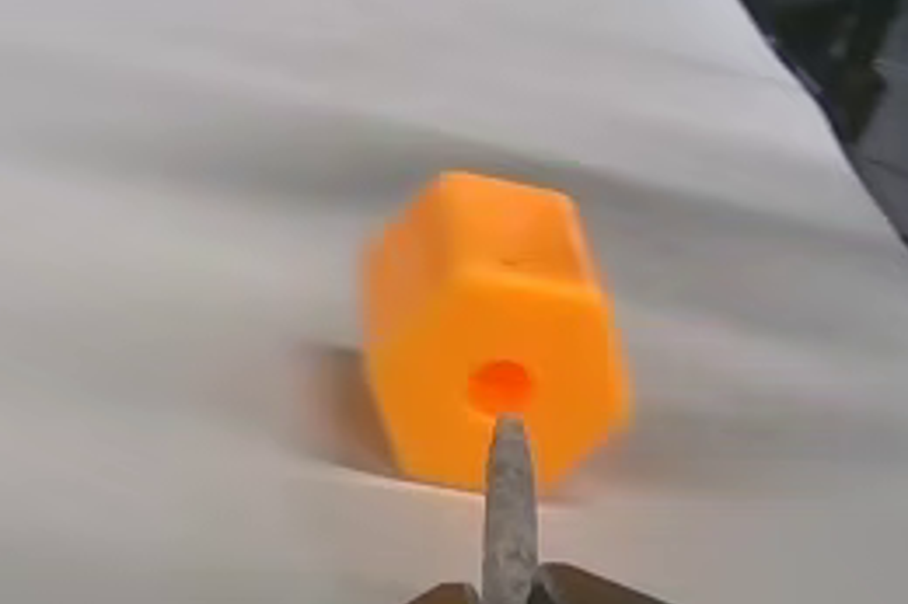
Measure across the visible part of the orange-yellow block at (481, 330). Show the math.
True size ≈ 3.0 cm
Edges: (360, 336), (614, 324)
Size in the image = √((614 - 360)² + (336 - 324)²) = 254 px
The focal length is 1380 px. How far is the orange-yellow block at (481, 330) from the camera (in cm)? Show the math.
Depth = focal length × true size / size in the image = 1380 × 3.0 / 254 = 16.3 cm
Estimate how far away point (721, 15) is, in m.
0.42
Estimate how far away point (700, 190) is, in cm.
28.2
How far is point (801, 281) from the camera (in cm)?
25.0
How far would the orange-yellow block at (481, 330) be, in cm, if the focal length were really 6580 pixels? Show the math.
Depth = focal length × true size / size in the image = 6580 × 3.0 / 254 = 77.7 cm
